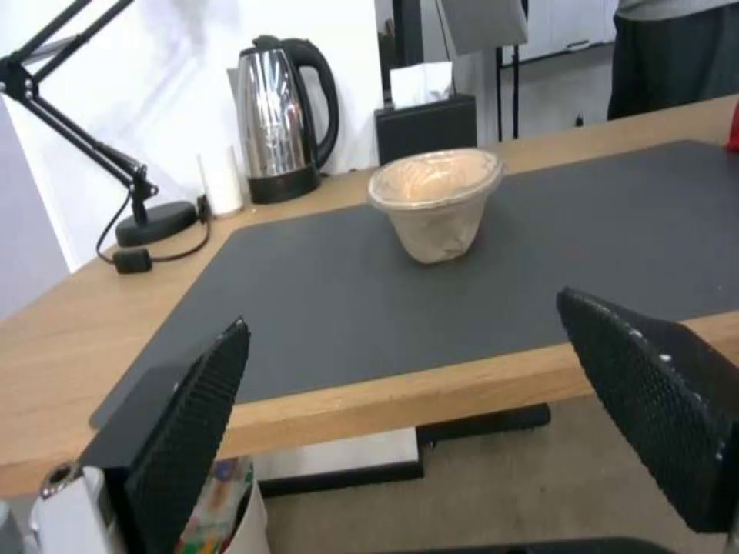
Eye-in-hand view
the spot at pixel 581,86 compared to the spot at pixel 9,207, nearer ... The spot at pixel 9,207
the spot at pixel 95,203 depth estimate ... 93.5 centimeters
the spot at pixel 666,478 vs the spot at pixel 259,168 nearer ... The spot at pixel 666,478
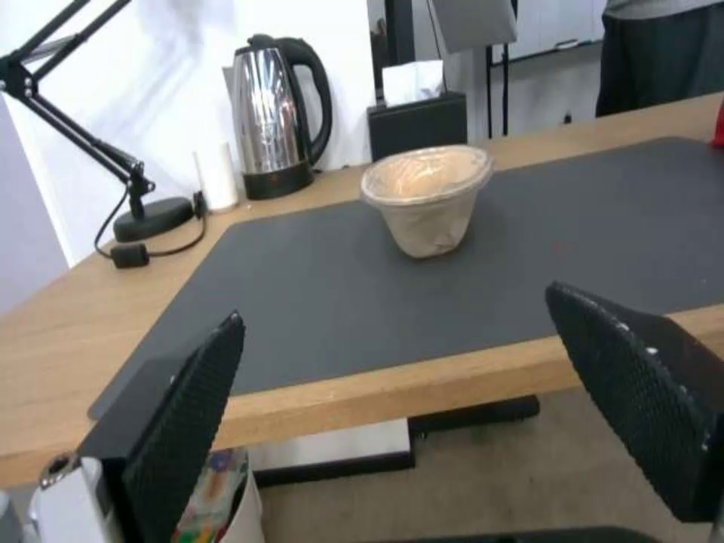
the spot at pixel 27,346 compared to the spot at pixel 136,400, nearer ... The spot at pixel 136,400
the spot at pixel 426,190 depth estimate ... 49.2 centimeters
the spot at pixel 415,280 vs the spot at pixel 541,462 nearer ... The spot at pixel 415,280
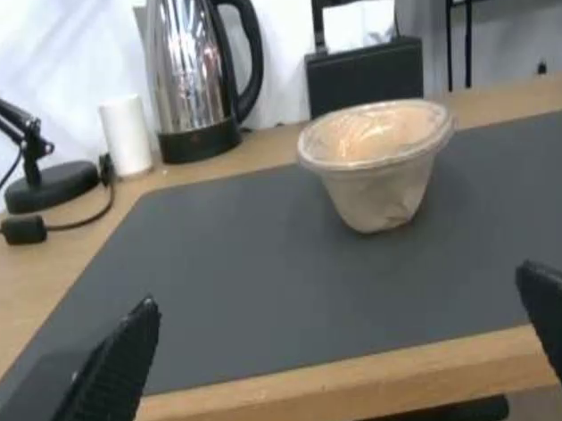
the spot at pixel 59,338 compared to the spot at pixel 399,123, nearer ... The spot at pixel 59,338
the spot at pixel 398,204 depth estimate ... 38.0 centimeters
the spot at pixel 329,252 vs the spot at pixel 77,183 nearer ... The spot at pixel 329,252
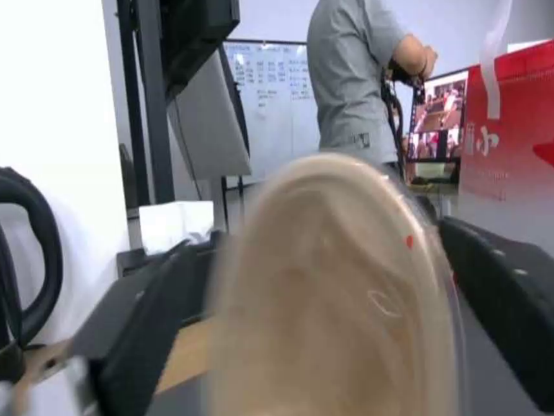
the spot at pixel 183,69 compared to the spot at pixel 29,162, nearer ... The spot at pixel 29,162
the spot at pixel 147,20 depth estimate ... 68.5 centimeters
the spot at pixel 459,78 vs the spot at pixel 478,219 nearer ... The spot at pixel 478,219
